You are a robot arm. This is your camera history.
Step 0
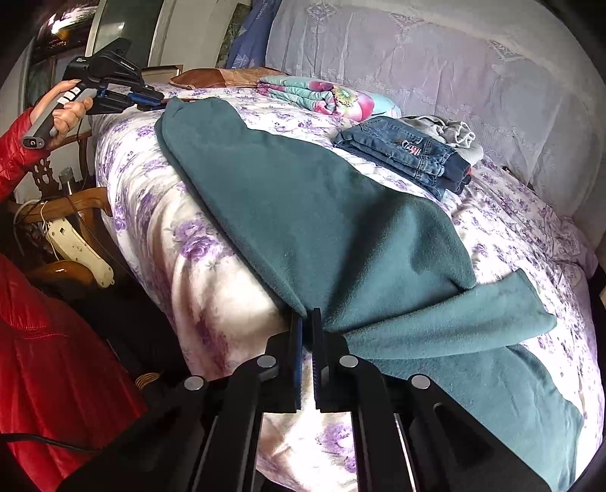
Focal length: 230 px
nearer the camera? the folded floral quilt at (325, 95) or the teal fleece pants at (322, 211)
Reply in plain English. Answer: Out of the folded floral quilt at (325, 95) and the teal fleece pants at (322, 211), closest to the camera is the teal fleece pants.
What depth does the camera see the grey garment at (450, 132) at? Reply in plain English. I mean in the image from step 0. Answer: Along the camera's viewing axis, the grey garment at (450, 132) is 15.3 inches out.
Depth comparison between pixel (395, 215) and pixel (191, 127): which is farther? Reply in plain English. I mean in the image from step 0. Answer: Comparing pixel (395, 215) with pixel (191, 127), the object at greater depth is pixel (191, 127).
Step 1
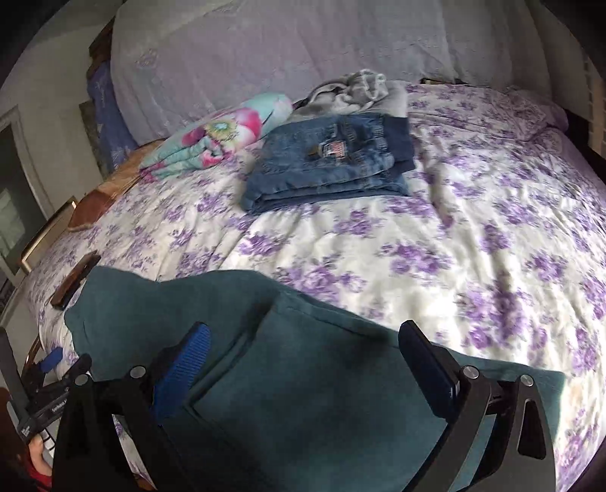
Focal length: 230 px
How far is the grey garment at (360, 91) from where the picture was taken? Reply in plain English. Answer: Relative to the camera, the grey garment at (360, 91) sits at a depth of 12.4 inches.
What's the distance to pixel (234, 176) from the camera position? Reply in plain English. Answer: The camera is separated from pixel (234, 176) by 17.3 inches.
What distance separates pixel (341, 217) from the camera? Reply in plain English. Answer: Pixel (341, 217) lies at roughly 10.0 inches from the camera.
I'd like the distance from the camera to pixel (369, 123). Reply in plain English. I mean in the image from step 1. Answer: Relative to the camera, pixel (369, 123) sits at a depth of 11.3 inches.
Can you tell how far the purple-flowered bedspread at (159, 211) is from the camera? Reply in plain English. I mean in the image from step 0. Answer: The purple-flowered bedspread at (159, 211) has a depth from the camera of 6.3 inches.
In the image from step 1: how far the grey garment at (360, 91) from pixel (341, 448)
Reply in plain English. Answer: The segment joining the grey garment at (360, 91) and pixel (341, 448) has a length of 17.7 inches.
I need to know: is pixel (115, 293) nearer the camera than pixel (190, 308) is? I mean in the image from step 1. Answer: nope
